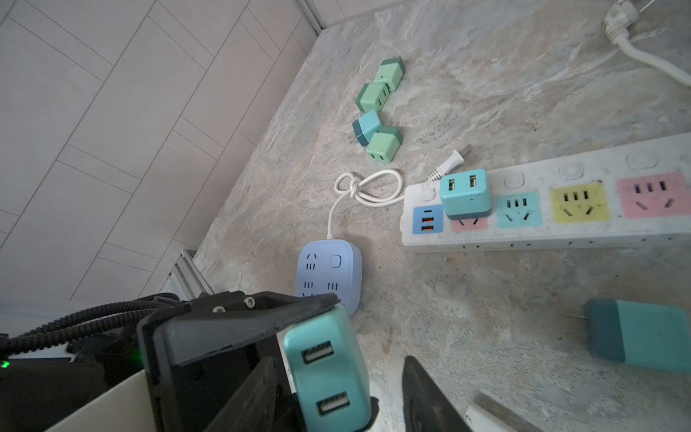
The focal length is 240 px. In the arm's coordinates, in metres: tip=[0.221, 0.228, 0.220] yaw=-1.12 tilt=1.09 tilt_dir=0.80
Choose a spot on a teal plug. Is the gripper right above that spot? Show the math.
Teal plug: at (328, 366)
Where the gripper would land: (344, 368)
Offset right in the image ≈ -0.006 m
Offset up in the image ≈ 0.001 m
Image right, in the arm's axes = (cos(yaw), sin(yaw)) = (cos(-1.12), sin(-1.12)) = (0.436, -0.900)
Image up, in the arm's axes = (-sin(yaw), cos(yaw)) = (0.900, 0.436)
Move = offset right * image right + offset up * image up = -0.006 * (0.436, -0.900) + 0.001 * (0.900, 0.436) = (-0.002, 0.006) m
Goal = tip + move = (0.221, 0.228) + (-0.002, 0.006) = (0.219, 0.234) m
Distance to move = sqrt((-0.002)^2 + 0.006^2) = 0.006 m
Lined up (within 0.02 m)? 0.006 < 0.02, so yes
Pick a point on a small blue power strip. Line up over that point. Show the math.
Small blue power strip: at (328, 269)
Where the gripper would land: (344, 368)
Offset right in the image ≈ -0.126 m
Offset up in the image ≈ 0.120 m
Image right, in the arm's axes = (cos(yaw), sin(yaw)) = (cos(-1.12), sin(-1.12)) = (0.436, -0.900)
Image up, in the arm's axes = (-sin(yaw), cos(yaw)) = (0.900, 0.436)
Move = offset right * image right + offset up * image up = -0.126 * (0.436, -0.900) + 0.120 * (0.900, 0.436) = (0.053, 0.166) m
Goal = tip + move = (0.221, 0.228) + (0.053, 0.166) = (0.274, 0.394) m
Distance to move = sqrt(0.053^2 + 0.166^2) = 0.174 m
Lined up before the move (within 0.02 m)? 0.174 >= 0.02, so no
